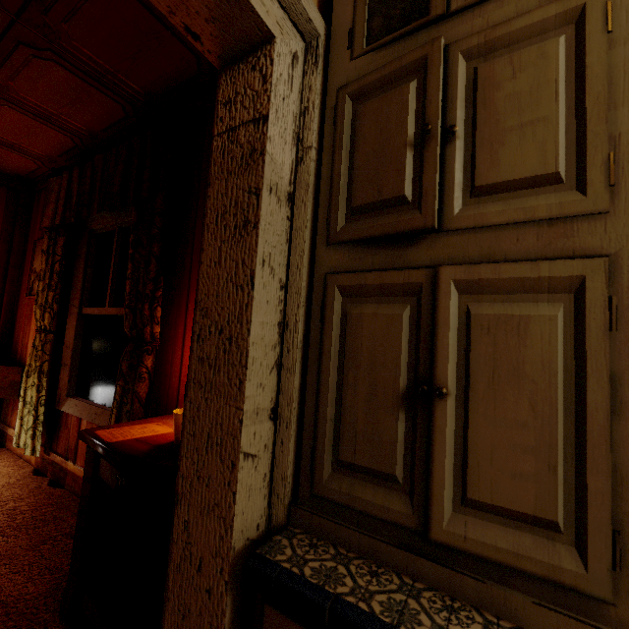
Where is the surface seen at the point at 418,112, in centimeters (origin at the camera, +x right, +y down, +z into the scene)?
(26, -50, 78)

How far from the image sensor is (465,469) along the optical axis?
0.65 metres

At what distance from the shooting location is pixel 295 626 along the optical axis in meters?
0.63

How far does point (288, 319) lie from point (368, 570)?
2.03 ft

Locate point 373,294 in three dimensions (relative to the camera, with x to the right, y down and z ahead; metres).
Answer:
(0.15, -0.05, 0.81)

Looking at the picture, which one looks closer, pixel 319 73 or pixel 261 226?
pixel 261 226

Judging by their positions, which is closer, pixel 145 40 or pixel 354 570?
pixel 354 570

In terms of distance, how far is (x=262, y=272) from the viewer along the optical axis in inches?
32.3

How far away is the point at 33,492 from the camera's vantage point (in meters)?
2.43

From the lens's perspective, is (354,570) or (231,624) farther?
(231,624)

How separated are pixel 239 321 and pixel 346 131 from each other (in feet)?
2.05

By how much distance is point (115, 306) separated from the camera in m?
2.52

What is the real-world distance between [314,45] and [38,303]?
3165mm

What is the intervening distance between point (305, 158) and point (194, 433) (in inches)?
33.4

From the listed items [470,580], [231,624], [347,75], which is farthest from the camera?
[347,75]

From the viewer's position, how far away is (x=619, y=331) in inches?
22.2

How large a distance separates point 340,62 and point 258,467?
1.19 meters

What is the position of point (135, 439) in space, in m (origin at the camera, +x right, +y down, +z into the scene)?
(-0.79, 0.55, 1.38)

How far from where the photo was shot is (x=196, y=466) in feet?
2.72

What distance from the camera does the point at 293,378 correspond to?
0.88 metres

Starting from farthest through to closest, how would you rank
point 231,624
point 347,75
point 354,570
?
1. point 347,75
2. point 231,624
3. point 354,570

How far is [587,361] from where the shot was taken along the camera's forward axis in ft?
1.88

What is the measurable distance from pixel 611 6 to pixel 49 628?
8.92 ft
